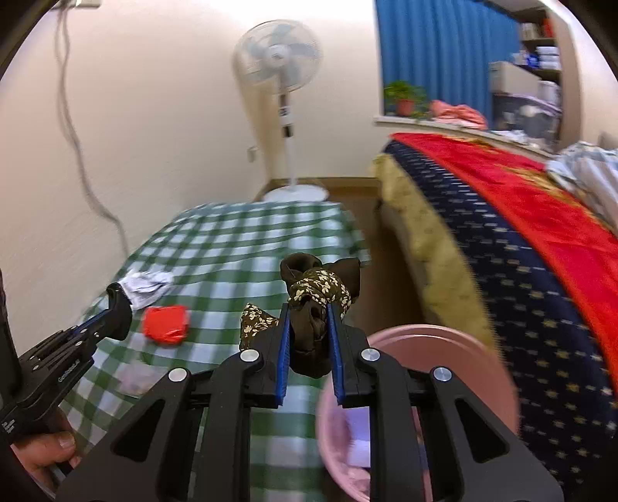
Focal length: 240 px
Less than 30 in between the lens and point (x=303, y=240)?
yes
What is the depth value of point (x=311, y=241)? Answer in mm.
444 mm
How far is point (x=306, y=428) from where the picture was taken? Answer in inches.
7.2 in
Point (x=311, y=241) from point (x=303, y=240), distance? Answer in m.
0.015 m
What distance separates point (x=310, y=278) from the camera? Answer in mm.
133 mm
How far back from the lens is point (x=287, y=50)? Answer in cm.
82.2 cm
